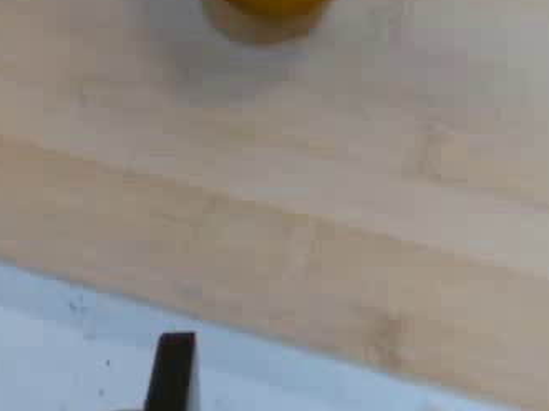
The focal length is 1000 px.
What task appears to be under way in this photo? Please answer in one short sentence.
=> A gripper appears to be moving above a work surface, although the exact task is unclear.
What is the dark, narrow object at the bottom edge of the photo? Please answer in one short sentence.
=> It appears to be a finger of the gripper.
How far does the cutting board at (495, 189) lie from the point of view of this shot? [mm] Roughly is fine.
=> Approx. 376 mm.
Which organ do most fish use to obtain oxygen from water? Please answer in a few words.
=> Their gills
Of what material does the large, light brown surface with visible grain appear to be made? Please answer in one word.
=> Wood
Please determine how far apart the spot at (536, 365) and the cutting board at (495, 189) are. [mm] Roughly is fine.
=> Approx. 65 mm.
